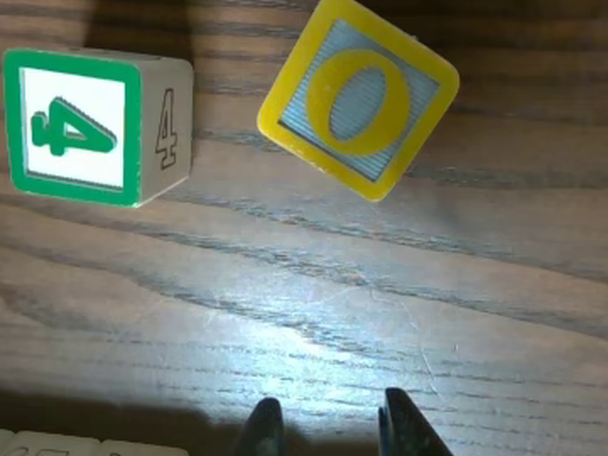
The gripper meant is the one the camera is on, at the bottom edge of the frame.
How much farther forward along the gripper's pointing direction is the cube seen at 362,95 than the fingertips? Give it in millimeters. 32 millimeters along the approach axis.
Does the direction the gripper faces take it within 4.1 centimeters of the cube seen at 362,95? no
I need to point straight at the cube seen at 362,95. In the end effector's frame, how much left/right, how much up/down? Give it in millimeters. It's 8 millimeters to the right and 53 millimeters up.
